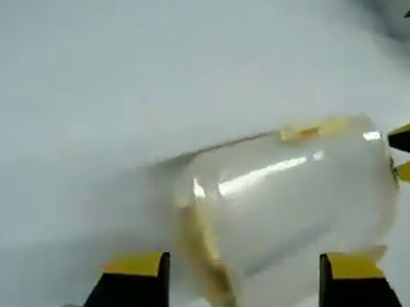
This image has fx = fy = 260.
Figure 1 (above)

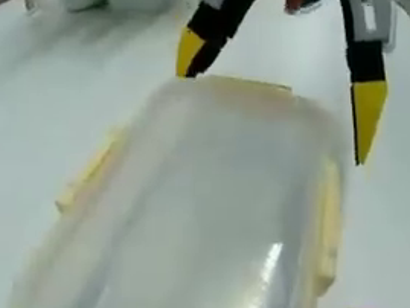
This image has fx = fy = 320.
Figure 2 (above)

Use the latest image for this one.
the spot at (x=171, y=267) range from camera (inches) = 7.2
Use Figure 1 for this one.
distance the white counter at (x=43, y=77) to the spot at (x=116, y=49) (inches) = 2.7
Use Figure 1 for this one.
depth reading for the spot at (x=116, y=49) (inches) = 7.8
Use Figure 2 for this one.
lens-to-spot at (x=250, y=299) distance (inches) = 6.6
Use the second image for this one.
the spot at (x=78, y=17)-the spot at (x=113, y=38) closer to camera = spot at (x=113, y=38)
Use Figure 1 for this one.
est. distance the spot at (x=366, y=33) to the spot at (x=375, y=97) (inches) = 5.3
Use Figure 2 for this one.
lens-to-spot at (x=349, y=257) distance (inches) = 7.4
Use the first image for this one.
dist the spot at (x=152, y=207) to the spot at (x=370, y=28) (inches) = 18.3
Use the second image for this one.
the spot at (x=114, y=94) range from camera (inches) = 13.0
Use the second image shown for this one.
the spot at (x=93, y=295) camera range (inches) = 6.6
